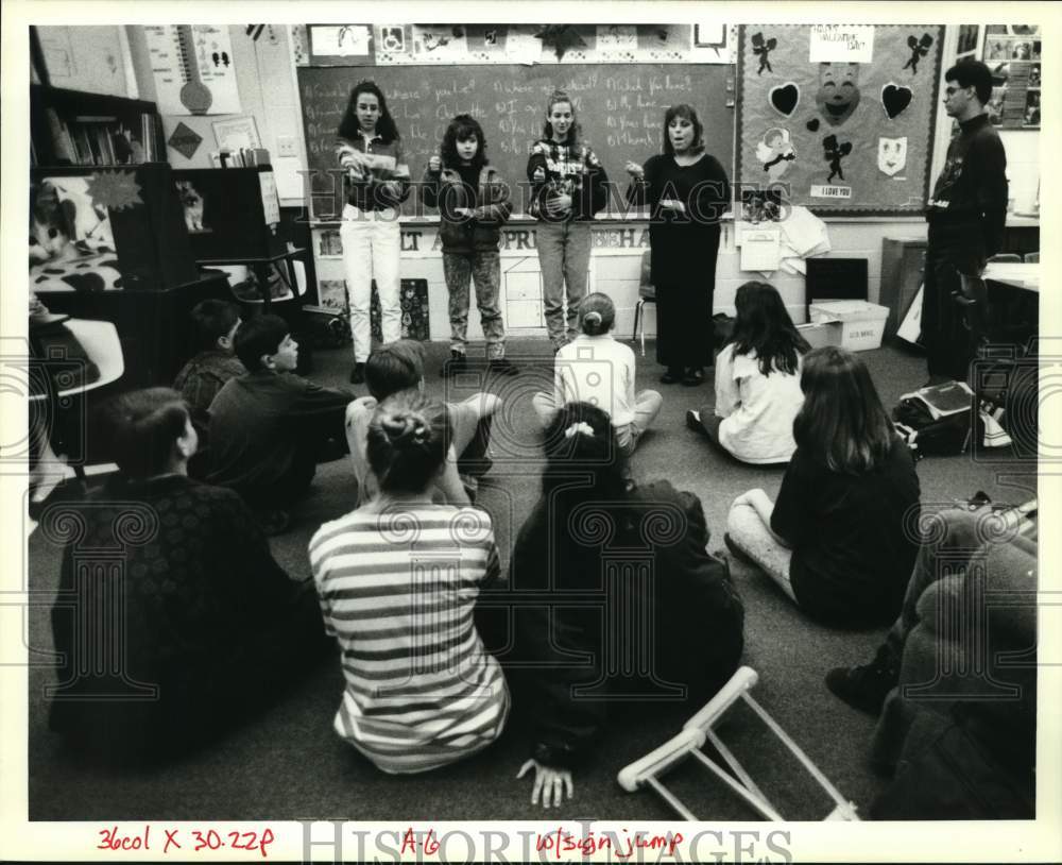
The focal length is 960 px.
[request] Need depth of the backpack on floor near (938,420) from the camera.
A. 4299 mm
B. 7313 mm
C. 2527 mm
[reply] A.
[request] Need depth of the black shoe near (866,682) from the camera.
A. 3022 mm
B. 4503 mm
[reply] A.
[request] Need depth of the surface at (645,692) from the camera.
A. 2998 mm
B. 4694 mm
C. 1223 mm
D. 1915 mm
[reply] A.
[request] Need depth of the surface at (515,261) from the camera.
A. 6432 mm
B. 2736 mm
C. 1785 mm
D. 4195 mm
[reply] A.
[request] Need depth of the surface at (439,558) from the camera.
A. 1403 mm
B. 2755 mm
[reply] B.
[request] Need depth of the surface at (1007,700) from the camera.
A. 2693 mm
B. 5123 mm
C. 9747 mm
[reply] A.
